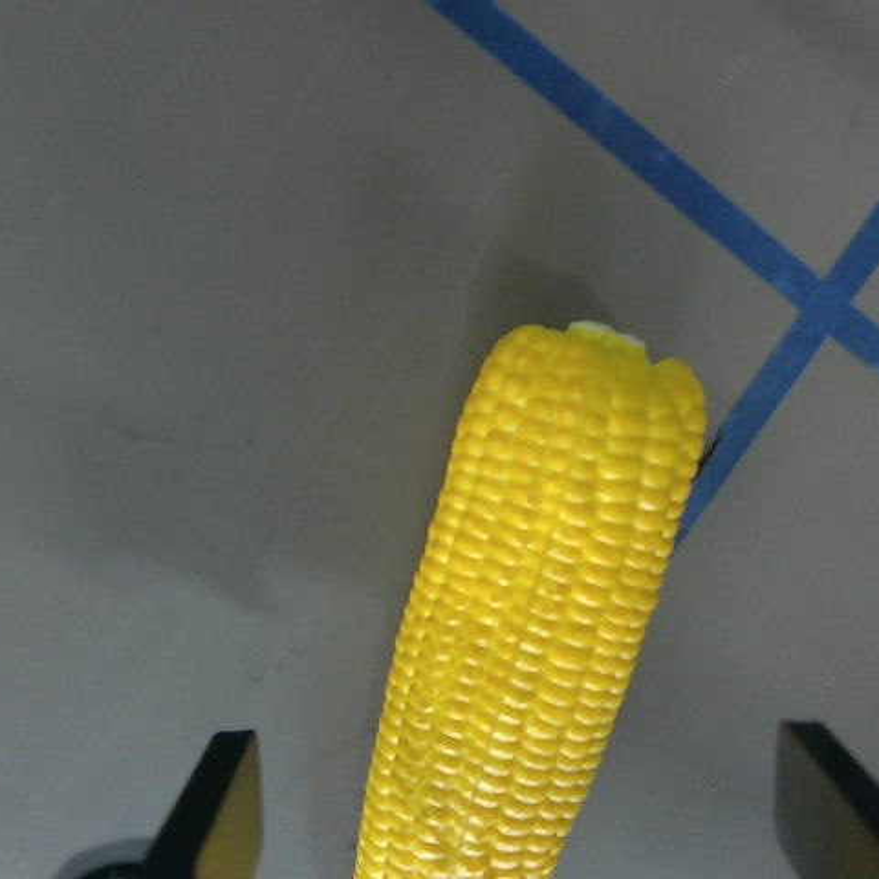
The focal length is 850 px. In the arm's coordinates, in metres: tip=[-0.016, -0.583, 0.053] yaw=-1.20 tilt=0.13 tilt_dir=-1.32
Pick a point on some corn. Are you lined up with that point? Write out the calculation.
Corn: pixel (575, 449)
Where the gripper would land: (502, 730)
Gap right in the image ≈ 0.013 m
Gap up in the image ≈ 0.055 m
Image right, in the arm's axes = (cos(yaw), sin(yaw)) = (cos(-1.20), sin(-1.20)) = (0.362, -0.932)
Image up, in the arm's axes = (-sin(yaw), cos(yaw)) = (0.932, 0.362)
Move = gap right × image right + gap up × image up = 0.013 × (0.362, -0.932) + 0.055 × (0.932, 0.362) = (0.056, 0.008) m
New position = tip + move = (-0.016, -0.583) + (0.056, 0.008) = (0.040, -0.575) m
Length of the move = √(0.056² + 0.008²) = 0.057 m
Lined up (within 0.02 m)? 0.057 ≥ 0.02, so no
